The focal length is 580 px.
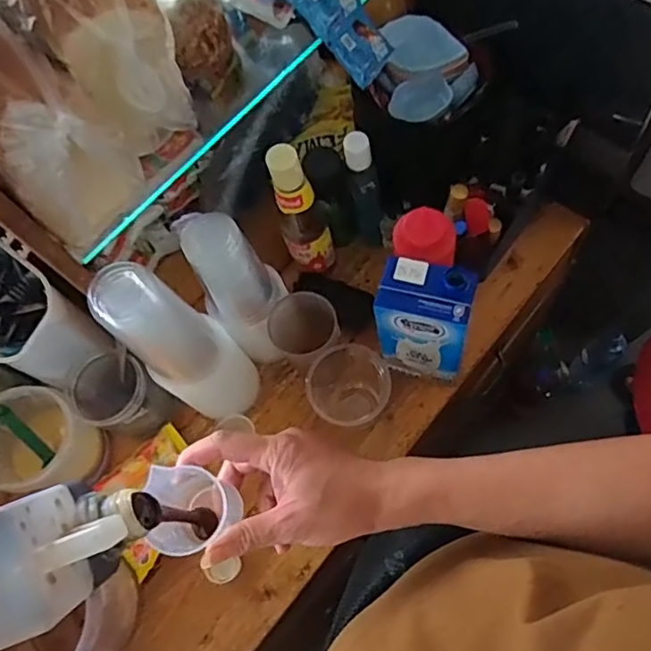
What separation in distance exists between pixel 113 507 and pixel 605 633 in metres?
0.26

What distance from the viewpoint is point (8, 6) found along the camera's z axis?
0.47 m

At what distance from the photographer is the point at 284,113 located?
76.3 cm

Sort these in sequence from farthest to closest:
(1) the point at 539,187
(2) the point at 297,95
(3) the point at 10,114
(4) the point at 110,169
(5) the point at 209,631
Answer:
(1) the point at 539,187 → (2) the point at 297,95 → (5) the point at 209,631 → (4) the point at 110,169 → (3) the point at 10,114

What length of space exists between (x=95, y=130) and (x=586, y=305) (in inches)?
48.29

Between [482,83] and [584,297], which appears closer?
[482,83]

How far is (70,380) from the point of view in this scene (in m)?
0.70

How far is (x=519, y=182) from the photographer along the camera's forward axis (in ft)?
2.12

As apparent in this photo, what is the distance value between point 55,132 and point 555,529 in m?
0.44

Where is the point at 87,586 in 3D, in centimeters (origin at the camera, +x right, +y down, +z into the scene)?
(-12.2, 13.5, 29.9)

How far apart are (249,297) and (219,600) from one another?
349 millimetres

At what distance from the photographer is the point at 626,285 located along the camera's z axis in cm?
128.5

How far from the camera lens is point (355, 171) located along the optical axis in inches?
27.71

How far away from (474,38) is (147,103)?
39.0cm

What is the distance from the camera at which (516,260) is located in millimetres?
776

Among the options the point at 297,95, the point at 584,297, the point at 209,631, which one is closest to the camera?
the point at 209,631

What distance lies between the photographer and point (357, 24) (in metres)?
0.64

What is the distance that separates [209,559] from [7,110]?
0.34 metres

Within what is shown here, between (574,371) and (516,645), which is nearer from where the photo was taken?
(516,645)

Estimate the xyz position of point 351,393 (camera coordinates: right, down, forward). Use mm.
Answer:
(34, 87, 725)

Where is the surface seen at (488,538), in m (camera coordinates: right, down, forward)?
(0.117, 0.154, 0.392)

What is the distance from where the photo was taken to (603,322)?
54.39 inches

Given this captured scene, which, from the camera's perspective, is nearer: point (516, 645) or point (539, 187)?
point (516, 645)
